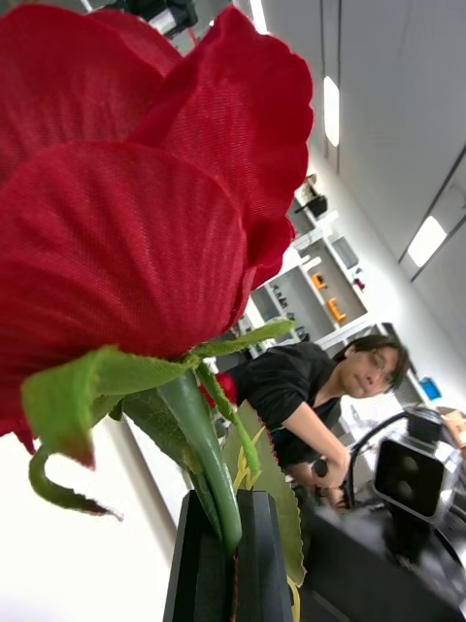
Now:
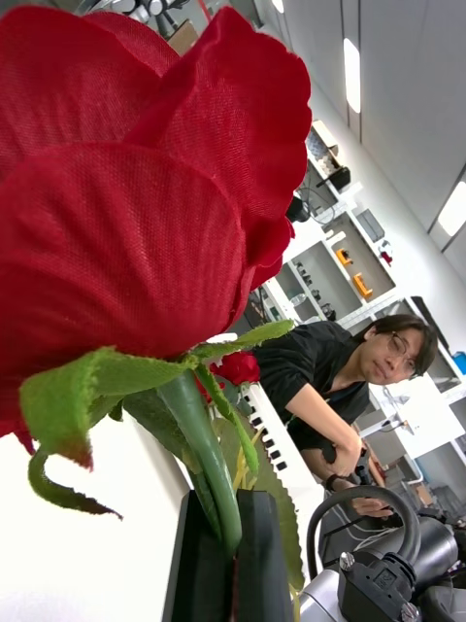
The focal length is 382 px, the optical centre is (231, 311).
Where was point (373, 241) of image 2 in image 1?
[347, 268]
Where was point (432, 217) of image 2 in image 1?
[403, 248]
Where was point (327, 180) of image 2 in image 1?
[305, 207]
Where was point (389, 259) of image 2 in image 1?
[362, 286]
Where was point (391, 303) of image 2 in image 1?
[363, 328]
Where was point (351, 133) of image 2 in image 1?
[329, 164]
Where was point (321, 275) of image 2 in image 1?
[297, 299]
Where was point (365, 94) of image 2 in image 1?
[343, 129]
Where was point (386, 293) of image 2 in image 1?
[358, 318]
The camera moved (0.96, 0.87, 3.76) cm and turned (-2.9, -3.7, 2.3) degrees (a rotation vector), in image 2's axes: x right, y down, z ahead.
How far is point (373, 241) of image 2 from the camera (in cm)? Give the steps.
In image 1: (347, 268)
Lens distortion: small
Corrected for the turn = (347, 268) rotated by (2.9, 3.7, -2.3) degrees = (373, 242)
Disparity in y = 242 - 241 = 1 px, too small to triangulate
Depth by eye ≈ 524.1 cm
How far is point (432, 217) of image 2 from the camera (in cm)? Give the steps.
In image 1: (403, 248)
Lens distortion: small
Corrected for the turn = (403, 248) rotated by (2.9, 3.7, -2.3) degrees = (432, 218)
Disparity in y = 218 - 217 = 1 px, too small to triangulate
Depth by eye ≈ 472.9 cm
